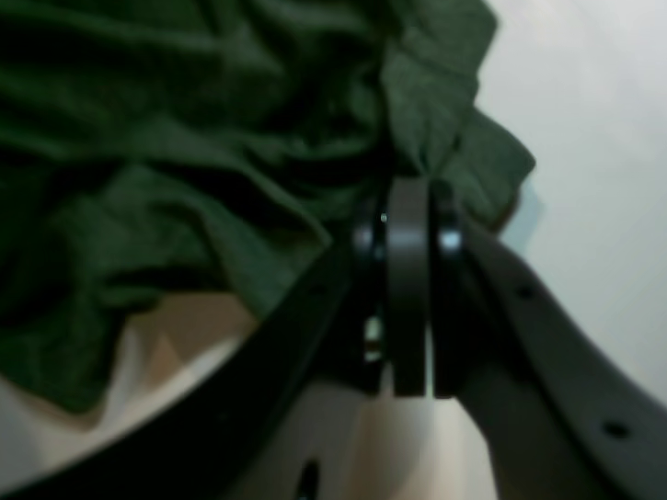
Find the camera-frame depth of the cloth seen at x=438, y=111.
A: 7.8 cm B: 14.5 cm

B

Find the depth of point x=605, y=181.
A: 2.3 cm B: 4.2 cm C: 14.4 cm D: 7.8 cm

C

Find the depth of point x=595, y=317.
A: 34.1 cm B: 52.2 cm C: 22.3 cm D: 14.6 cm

D

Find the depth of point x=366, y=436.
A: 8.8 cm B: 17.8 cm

B

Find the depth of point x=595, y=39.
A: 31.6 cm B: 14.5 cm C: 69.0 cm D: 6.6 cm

B

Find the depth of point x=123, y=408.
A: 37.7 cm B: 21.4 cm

B

